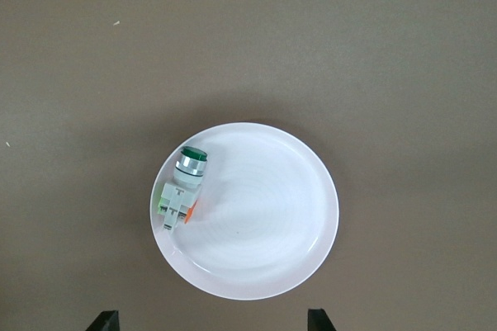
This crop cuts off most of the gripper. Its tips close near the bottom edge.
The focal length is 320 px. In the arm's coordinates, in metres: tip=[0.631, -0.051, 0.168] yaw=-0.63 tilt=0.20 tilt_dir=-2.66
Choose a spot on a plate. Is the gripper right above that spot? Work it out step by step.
Plate: at (266, 231)
Where the gripper would land: (237, 209)
Gap right in the image: about 0.029 m
Gap up in the image: about -0.023 m
Image right, in the arm's axes = (cos(yaw), sin(yaw)) = (cos(-0.63), sin(-0.63)) = (0.808, -0.589)
Image up, in the arm's axes = (-sin(yaw), cos(yaw)) = (0.589, 0.808)
Move = gap right * image right + gap up * image up = 0.029 * (0.808, -0.589) + (-0.023) * (0.589, 0.808) = (0.010, -0.036) m
Goal = tip + move = (0.631, -0.051) + (0.010, -0.036) = (0.641, -0.087) m
Distance to move = sqrt(0.010^2 + (-0.036)^2) = 0.037 m
Lined up (within 0.02 m)? 0.037 >= 0.02, so no
